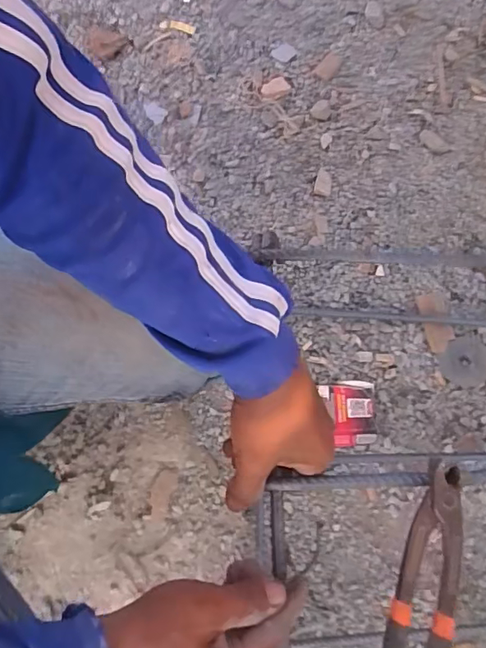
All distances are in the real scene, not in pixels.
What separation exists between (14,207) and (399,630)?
0.358m

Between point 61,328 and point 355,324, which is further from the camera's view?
point 355,324

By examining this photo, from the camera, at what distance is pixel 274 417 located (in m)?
0.355

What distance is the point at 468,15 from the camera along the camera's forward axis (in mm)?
810

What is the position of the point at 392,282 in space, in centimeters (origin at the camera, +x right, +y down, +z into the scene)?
(20.8, -5.9, 71.4)

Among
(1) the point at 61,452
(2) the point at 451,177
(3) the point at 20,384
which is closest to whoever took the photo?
(3) the point at 20,384

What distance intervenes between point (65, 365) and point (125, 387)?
47 mm

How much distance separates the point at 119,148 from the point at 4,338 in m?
0.175

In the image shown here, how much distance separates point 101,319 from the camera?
366mm

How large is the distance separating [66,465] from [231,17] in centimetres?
71.8

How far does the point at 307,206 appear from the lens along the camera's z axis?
739 millimetres

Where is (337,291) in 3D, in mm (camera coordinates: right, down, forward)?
(130, -47, 707)

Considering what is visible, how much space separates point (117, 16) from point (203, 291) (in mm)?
704

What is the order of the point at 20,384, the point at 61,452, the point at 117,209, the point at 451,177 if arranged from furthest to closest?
the point at 451,177, the point at 61,452, the point at 20,384, the point at 117,209

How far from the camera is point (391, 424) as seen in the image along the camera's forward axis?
27.36 inches

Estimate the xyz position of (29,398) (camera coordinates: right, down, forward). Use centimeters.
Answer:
(-16.3, 5.5, 40.0)

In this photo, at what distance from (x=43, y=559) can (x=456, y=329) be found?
601 millimetres

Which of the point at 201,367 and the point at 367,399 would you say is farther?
the point at 367,399

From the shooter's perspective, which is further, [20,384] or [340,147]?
[340,147]

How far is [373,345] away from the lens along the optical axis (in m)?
0.699

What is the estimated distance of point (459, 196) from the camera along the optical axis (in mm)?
748

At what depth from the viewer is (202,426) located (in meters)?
0.684

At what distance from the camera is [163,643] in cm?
32.3
